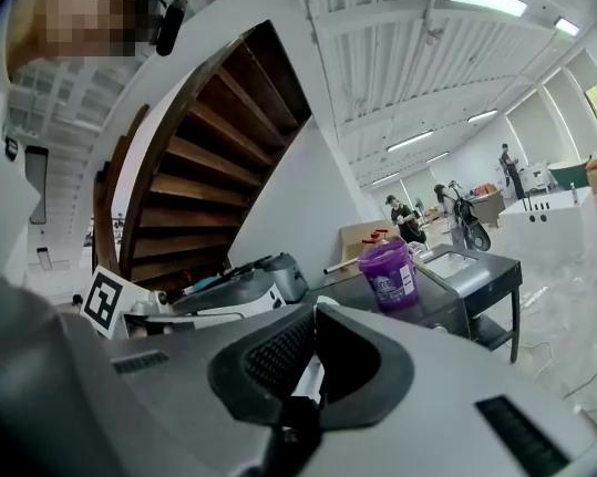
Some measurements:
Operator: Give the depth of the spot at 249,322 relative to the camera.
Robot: ~0.08 meters
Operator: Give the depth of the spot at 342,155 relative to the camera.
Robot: ~2.32 meters
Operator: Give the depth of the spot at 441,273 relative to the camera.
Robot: ~0.94 meters
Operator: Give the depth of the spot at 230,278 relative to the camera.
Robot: ~0.87 meters
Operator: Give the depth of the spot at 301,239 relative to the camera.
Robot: ~1.91 meters
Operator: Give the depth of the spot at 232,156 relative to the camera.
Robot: ~1.40 meters
